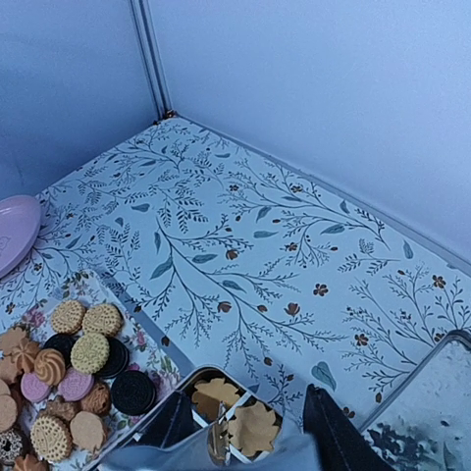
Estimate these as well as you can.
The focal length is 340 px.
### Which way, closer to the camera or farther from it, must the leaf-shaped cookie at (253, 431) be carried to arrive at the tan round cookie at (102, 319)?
farther

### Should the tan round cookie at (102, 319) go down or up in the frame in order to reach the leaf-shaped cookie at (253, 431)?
down

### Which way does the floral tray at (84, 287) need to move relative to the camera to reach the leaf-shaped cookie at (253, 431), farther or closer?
closer

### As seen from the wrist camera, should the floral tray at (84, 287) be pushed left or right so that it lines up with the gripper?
right

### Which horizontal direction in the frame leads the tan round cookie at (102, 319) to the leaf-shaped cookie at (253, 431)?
right

